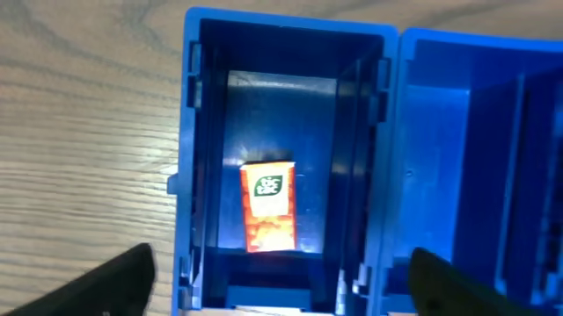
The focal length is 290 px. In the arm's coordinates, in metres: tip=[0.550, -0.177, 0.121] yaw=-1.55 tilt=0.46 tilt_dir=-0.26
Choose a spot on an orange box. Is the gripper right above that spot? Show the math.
Orange box: pixel (266, 176)
Where the gripper would land: (265, 208)
Error right in the picture ≈ 0.001 m
Error up in the picture ≈ 0.021 m
Picture right, in the arm's axes = (cos(yaw), sin(yaw)) = (cos(-1.55), sin(-1.55)) = (0.021, -1.000)
Picture up, in the arm's axes = (-sin(yaw), cos(yaw)) = (1.000, 0.021)
Move = error right · picture right + error up · picture up = 0.001 · (0.021, -1.000) + 0.021 · (1.000, 0.021) = (0.021, -0.001) m
Target = tip + move = (0.550, -0.177) + (0.021, -0.001) = (0.571, -0.178) m
Distance to move = √(0.021² + (-0.001)²) = 0.021 m
Lined up (within 0.02 m)? 0.021 ≥ 0.02, so no
